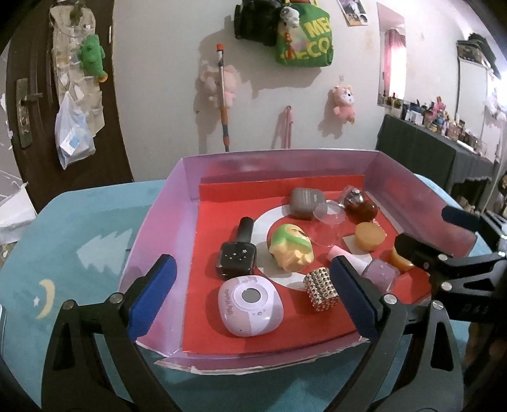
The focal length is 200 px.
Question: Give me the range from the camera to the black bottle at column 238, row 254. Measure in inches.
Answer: Around 6.8 in

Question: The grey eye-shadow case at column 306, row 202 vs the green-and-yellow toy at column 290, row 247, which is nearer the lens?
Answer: The green-and-yellow toy

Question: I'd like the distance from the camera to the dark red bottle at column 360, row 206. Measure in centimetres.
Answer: Around 22.8 cm

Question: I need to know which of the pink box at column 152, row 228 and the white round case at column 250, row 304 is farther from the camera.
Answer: The pink box

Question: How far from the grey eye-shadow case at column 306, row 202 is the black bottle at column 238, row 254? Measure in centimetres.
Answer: Around 11.5 cm

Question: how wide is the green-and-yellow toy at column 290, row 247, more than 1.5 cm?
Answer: Yes

